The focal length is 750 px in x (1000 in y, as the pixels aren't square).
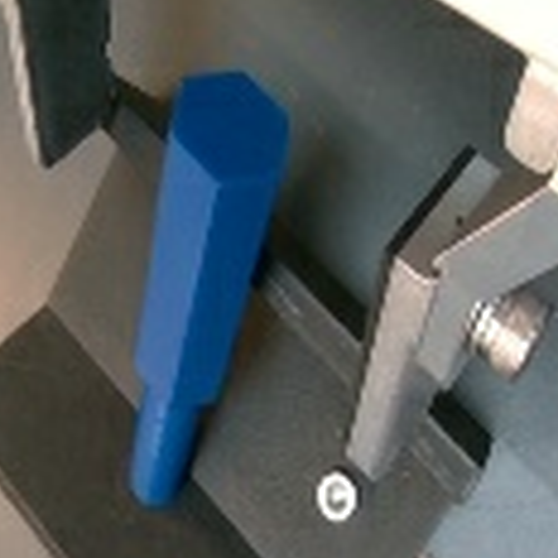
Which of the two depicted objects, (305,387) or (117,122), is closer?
(117,122)

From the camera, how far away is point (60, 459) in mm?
203

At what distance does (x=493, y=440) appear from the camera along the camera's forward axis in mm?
192

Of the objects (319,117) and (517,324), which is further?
(319,117)

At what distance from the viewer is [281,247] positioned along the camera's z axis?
0.179 meters

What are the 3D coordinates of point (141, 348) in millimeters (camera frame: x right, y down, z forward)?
(-31, 12, 166)

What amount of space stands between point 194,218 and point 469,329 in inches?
2.01

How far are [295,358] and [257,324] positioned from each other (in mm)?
13

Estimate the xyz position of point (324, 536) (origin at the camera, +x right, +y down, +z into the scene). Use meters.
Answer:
(0.012, 0.052, 0.200)

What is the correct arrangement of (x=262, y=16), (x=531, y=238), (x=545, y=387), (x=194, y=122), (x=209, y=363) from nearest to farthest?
(x=531, y=238) → (x=194, y=122) → (x=209, y=363) → (x=545, y=387) → (x=262, y=16)

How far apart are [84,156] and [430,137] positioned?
10.3 cm

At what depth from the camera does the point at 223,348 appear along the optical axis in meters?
0.160

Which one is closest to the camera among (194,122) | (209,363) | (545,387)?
(194,122)

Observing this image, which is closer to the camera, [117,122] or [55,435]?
[117,122]

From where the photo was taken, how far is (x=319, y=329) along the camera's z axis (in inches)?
6.30

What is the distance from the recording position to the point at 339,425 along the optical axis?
0.198 meters

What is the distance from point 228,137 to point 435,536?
0.108 m

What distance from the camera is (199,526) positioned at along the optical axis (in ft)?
0.673

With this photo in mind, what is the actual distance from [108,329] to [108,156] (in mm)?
41

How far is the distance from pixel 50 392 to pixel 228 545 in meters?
0.062

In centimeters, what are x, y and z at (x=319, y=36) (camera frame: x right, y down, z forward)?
(1.0, -4.8, 21.3)

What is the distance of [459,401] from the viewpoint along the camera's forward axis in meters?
0.197

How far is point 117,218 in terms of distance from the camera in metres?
0.222
